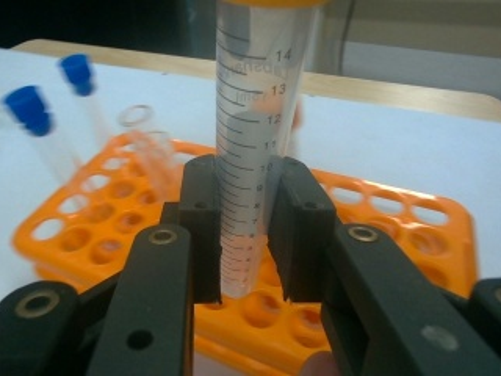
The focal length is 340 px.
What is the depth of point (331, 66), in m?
1.511
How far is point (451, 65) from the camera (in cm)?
154.9
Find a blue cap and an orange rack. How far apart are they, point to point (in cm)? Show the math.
Blue cap: at (75, 63), depth ≈ 18.6 cm
Orange rack: at (260, 334), depth ≈ 14.7 cm
Offset in the image plane ≈ 16.3 cm
Depth offset = 18.6 - 14.7 = 3.9 cm
Straight-line distance = √(offset in the image plane² + depth offset²) = √(16.3² + 3.9²) = 16.8 cm
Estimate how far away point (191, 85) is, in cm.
43.3
